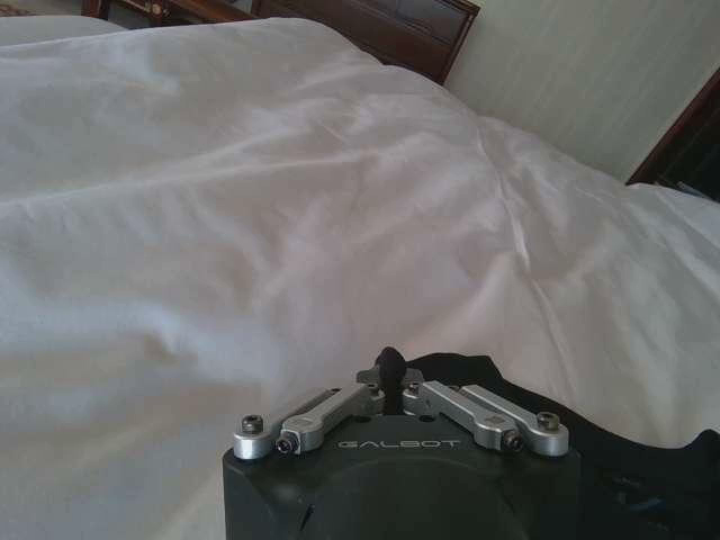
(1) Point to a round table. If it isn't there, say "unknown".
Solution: unknown
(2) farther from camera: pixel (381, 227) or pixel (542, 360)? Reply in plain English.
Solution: Pixel (381, 227) lies farther out.
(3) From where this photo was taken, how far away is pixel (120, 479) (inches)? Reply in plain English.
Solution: The depth is 5.7 in.
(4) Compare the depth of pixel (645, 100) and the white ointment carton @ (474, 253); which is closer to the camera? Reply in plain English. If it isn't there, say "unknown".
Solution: unknown
